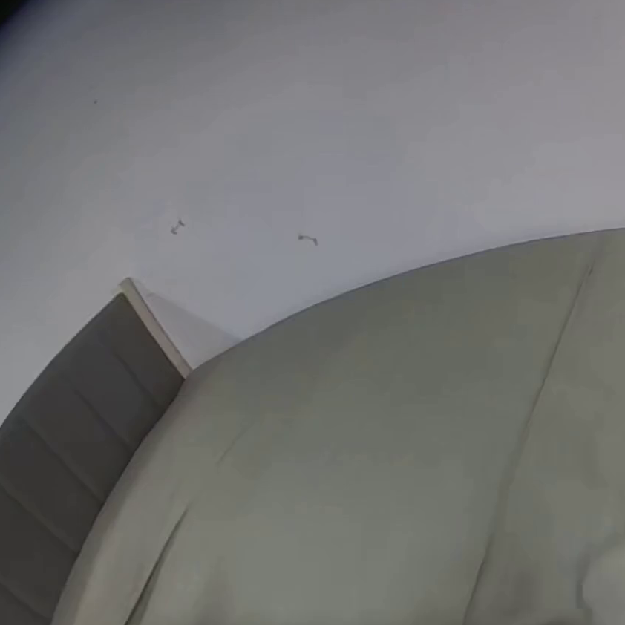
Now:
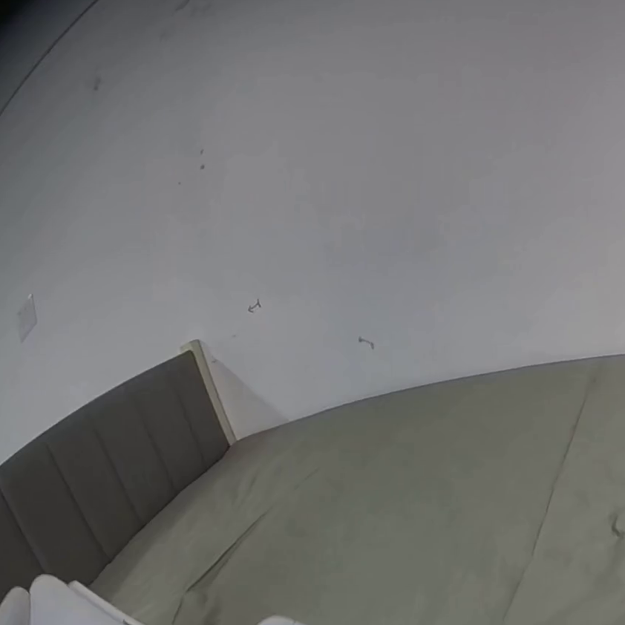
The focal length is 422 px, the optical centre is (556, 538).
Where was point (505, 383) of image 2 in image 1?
[477, 273]
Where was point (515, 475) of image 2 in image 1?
[457, 457]
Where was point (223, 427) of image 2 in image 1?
[173, 361]
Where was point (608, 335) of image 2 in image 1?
[616, 202]
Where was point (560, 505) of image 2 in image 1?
[508, 532]
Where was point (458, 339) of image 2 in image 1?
[421, 219]
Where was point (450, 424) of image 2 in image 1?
[396, 350]
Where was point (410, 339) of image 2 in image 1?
[361, 226]
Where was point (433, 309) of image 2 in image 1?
[385, 186]
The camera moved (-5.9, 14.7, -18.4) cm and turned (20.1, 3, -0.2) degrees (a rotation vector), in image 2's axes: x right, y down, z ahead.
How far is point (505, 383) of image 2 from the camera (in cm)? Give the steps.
In image 1: (477, 273)
Lens distortion: too large to triangulate
Estimated depth ≈ 98.2 cm
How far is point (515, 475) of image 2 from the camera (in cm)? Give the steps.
In image 1: (457, 457)
Lens distortion: small
Without the rotation = (457, 457) rotated by (-20.1, -3, 0.2) degrees = (434, 606)
Parallax in y = 606 − 475 = 131 px
Pixels from centre = 606 − 538 = 68 px
Depth = (focal length × move down − pixels from centre × move ahead) ÷ parallax = (422 × 14.7 − 68 × (-18.4)) ÷ 131 = (6203.4 − (-1251.2)) ÷ 131 = 7454.6 ÷ 131 = 56.9 cm
